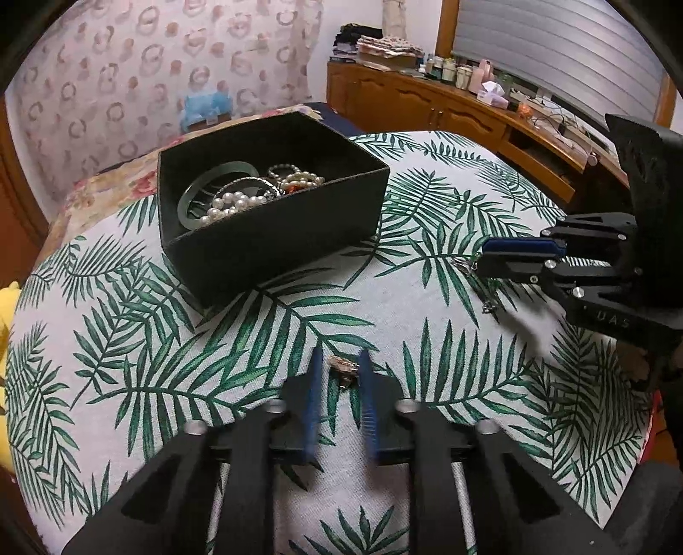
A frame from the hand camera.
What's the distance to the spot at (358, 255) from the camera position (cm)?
17.3 centimetres
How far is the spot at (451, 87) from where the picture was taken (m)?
1.069 metres
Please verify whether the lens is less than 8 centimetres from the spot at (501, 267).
No
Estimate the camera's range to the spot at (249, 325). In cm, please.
13.9 centimetres
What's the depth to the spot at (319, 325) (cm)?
14.3 centimetres
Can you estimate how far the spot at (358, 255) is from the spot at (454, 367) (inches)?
3.7 inches
